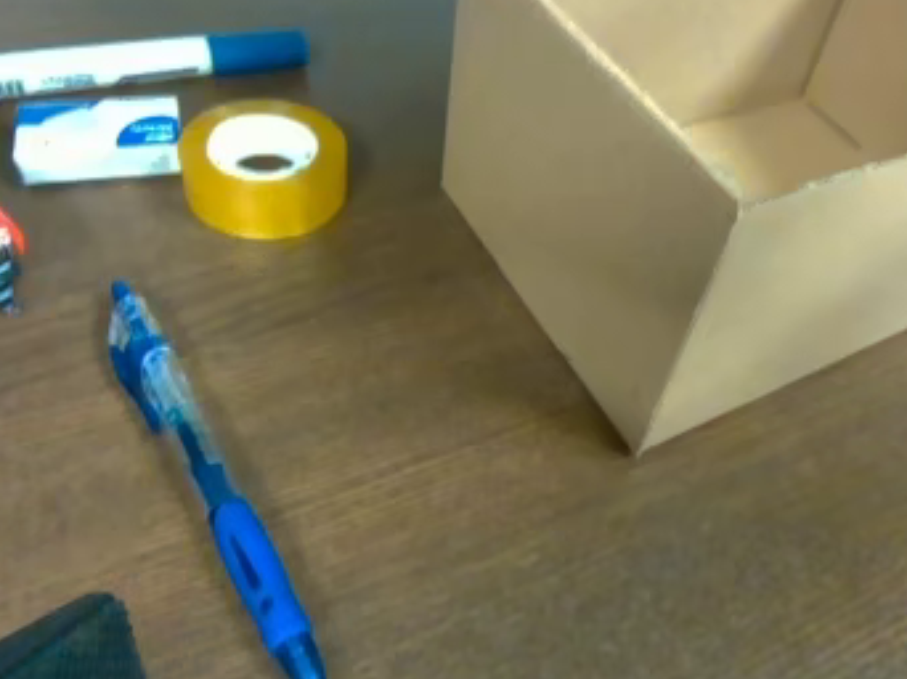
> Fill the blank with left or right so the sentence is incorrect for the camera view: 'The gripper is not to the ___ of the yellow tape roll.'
right
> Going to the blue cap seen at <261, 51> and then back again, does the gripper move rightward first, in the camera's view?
no
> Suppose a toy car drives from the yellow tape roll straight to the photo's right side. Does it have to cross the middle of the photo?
yes
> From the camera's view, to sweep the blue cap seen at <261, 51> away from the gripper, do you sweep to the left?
yes
